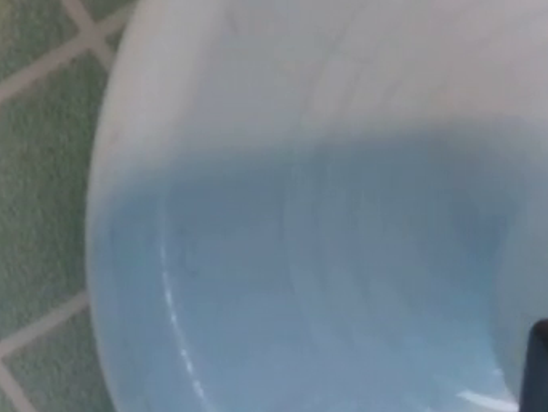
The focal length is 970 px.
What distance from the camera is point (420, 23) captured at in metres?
0.153

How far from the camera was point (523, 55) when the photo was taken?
0.156m

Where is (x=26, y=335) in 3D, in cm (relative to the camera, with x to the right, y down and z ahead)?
(-4.9, 2.5, 19.3)

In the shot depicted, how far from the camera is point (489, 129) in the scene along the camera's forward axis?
157mm

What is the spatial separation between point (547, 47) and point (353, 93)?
0.032m

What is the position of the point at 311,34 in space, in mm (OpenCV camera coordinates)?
(6, -27, 151)

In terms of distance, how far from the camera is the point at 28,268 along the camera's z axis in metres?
0.189

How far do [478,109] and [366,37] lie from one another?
0.070ft

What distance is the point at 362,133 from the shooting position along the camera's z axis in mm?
156

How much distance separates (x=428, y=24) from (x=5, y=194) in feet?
0.284

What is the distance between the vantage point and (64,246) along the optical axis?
0.620ft

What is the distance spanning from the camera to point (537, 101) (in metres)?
0.157

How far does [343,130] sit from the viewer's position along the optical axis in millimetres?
155

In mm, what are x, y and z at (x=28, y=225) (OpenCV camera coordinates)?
(-47, 4, 187)

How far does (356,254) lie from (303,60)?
3.4 cm

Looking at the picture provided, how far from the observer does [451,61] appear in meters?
0.154
